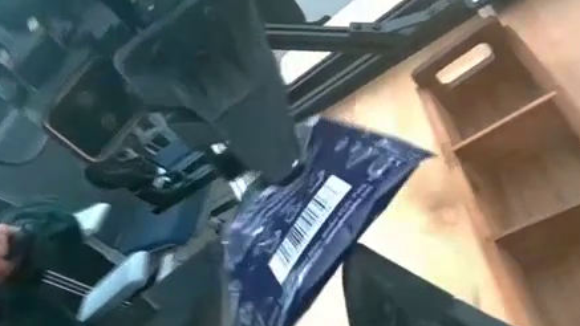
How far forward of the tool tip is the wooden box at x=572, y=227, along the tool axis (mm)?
Along where the gripper points, the separation between its tips and the wooden box is 116 mm.
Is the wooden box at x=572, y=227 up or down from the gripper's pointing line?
To aim directly at the wooden box at x=572, y=227, the end effector must shift, in its own frame, down.
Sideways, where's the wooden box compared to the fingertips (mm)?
Laterally, the wooden box lies away from the gripper tips by 167 mm to the right.
